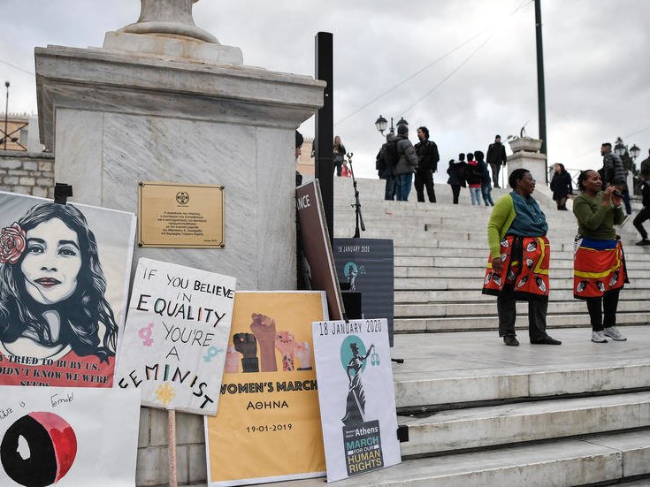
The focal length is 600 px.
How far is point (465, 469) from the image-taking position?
3.10 metres

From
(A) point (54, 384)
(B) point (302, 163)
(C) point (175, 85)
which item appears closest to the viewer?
(A) point (54, 384)

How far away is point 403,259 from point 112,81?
6.53m

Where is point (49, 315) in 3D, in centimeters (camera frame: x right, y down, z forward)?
(-132, 34, 286)

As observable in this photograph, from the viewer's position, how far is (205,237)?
3.44m

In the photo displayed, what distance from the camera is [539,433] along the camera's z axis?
3.60 m

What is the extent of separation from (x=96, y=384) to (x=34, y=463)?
42 centimetres

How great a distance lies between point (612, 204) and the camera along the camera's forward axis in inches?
229

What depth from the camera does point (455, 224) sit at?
12.6 m

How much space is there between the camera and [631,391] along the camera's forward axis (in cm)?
424

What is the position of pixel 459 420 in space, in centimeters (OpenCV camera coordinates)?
(77, 102, 342)

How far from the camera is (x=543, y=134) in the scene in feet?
68.1

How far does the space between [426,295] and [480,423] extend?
482 cm

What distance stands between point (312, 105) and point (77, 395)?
207 cm

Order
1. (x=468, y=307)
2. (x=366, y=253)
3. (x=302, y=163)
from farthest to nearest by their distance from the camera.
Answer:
(x=302, y=163), (x=468, y=307), (x=366, y=253)

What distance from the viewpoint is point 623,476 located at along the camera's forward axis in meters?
3.43

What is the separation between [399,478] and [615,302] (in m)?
4.20

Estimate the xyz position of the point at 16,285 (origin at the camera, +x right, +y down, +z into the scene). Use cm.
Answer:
(-147, 20, 284)

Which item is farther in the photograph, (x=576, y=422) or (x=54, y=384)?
(x=576, y=422)

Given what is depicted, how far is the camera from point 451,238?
11.0 metres

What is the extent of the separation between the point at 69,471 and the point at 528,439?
8.31 ft
